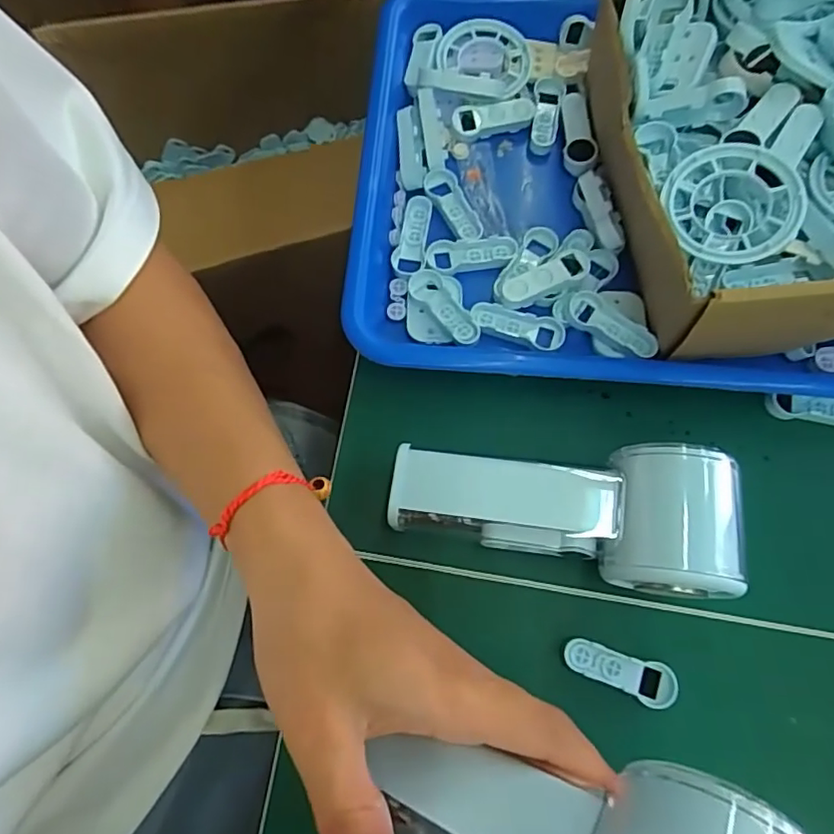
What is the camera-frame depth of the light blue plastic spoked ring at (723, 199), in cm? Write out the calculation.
Edge pixels: (660, 199), (808, 200)
True size parallel to the image plane ≈ 6.5 cm
Apparent size = √((808 - 660)² + (200 - 199)²) = 148 px
Focal length ≈ 580 px
Depth = focal length × true size / apparent size = 580 × 6.5 / 148 = 25.5 cm
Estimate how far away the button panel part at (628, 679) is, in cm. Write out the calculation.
Edge pixels: (566, 642), (678, 696)
True size parallel to the image plane ≈ 5.6 cm
Apparent size = √((678 - 566)² + (696 - 642)²) = 124 px
Depth = focal length × true size / apparent size = 580 × 5.6 / 124 = 26.2 cm
